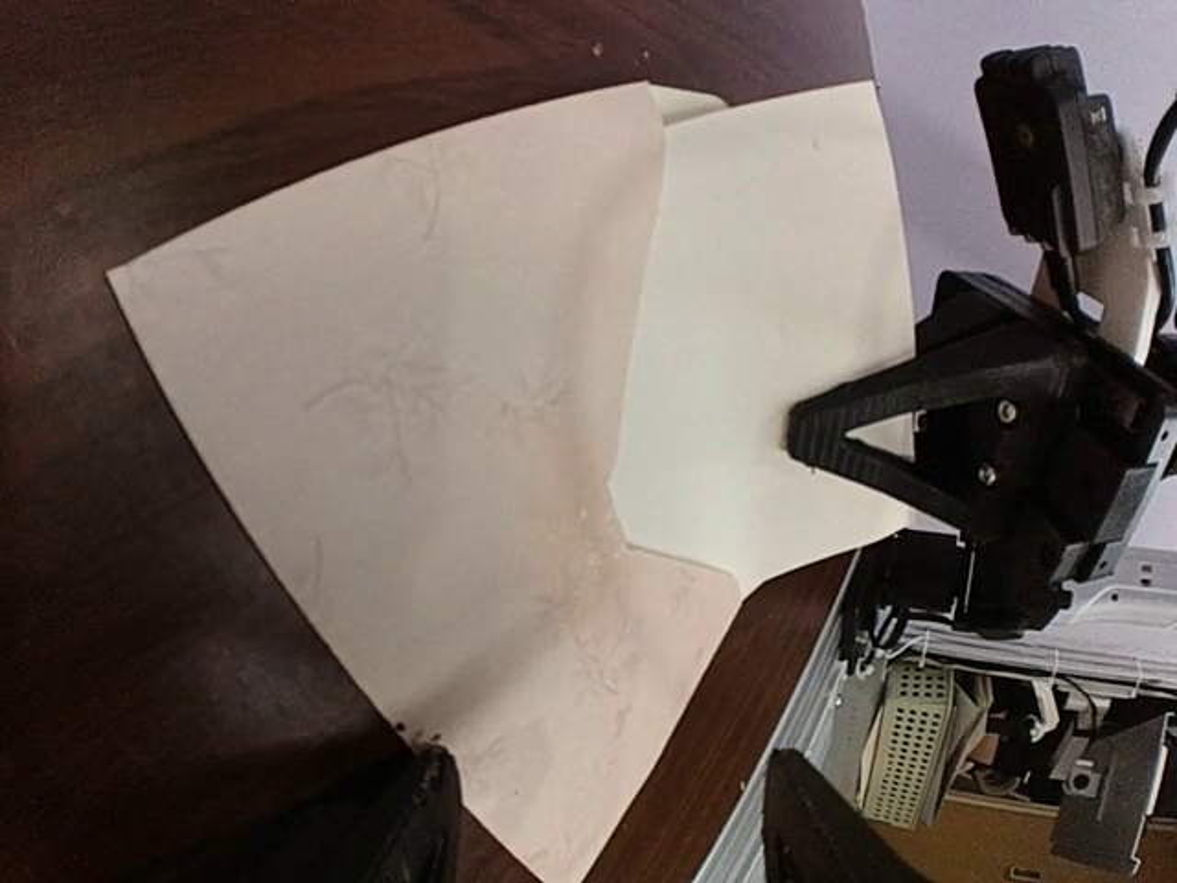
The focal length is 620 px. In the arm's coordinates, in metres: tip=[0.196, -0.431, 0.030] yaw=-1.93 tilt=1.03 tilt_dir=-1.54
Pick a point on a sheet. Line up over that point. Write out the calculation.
Sheet: at (778, 289)
Where the gripper would land: (500, 737)
Gap right in the image ~ 0.067 m
Gap up in the image ~ 0.088 m
Image right, in the arm's axes = (cos(yaw), sin(yaw)) = (cos(-1.93), sin(-1.93)) = (-0.352, -0.936)
Image up, in the arm's axes = (-sin(yaw), cos(yaw)) = (0.936, -0.352)
Move = gap right * image right + gap up * image up = 0.067 * (-0.352, -0.936) + 0.088 * (0.936, -0.352) = (0.059, -0.094) m
Goal = tip + move = (0.196, -0.431) + (0.059, -0.094) = (0.255, -0.525) m
Distance to move = sqrt(0.059**2 + (-0.094)**2) = 0.111 m
Already lined up (within 0.02 m)? 0.111 >= 0.02, so no
